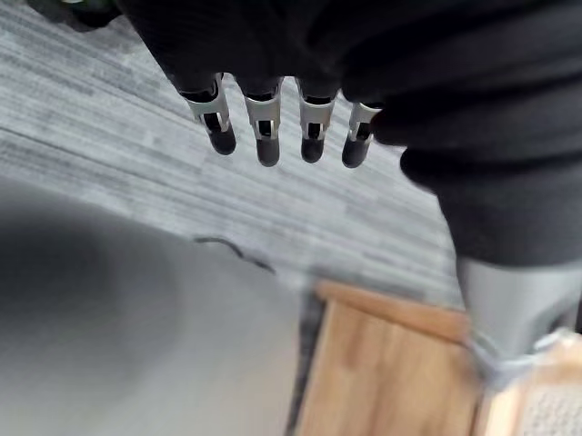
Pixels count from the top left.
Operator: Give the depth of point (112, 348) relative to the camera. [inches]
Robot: 3.7 in from the camera.
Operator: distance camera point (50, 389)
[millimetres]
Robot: Roughly 78 mm from the viewpoint.
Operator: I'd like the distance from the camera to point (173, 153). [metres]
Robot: About 0.588 m from the camera.
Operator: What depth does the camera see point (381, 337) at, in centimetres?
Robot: 44.5 cm or so.
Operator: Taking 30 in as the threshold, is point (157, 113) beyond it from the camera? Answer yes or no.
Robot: no
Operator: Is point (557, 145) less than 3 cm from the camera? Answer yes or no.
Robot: no
